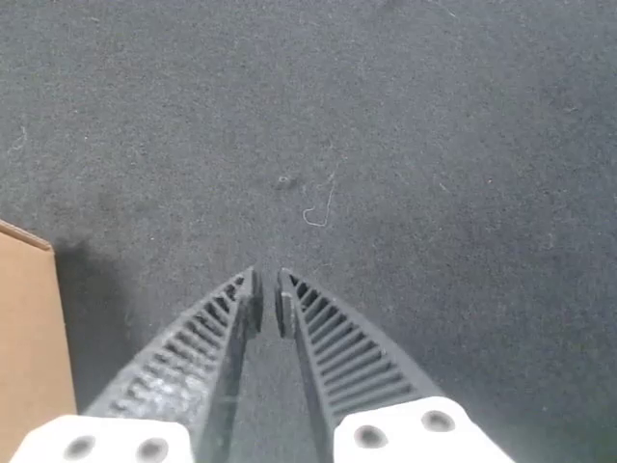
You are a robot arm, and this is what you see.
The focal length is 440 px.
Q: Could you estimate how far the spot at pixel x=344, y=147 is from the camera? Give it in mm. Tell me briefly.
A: The spot at pixel x=344, y=147 has a depth from the camera of 197 millimetres.
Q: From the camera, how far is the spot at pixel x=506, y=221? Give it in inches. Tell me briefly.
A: In camera coordinates, the spot at pixel x=506, y=221 has a depth of 7.0 inches.
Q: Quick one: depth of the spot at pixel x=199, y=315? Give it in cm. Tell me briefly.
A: The camera is separated from the spot at pixel x=199, y=315 by 10.7 centimetres.
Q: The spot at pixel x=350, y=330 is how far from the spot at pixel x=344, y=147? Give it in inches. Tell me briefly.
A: Straight-line distance, the spot at pixel x=344, y=147 to the spot at pixel x=350, y=330: 4.4 inches.
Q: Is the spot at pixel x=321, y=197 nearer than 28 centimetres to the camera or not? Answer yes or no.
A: Yes
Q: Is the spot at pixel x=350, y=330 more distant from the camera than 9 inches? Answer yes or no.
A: No
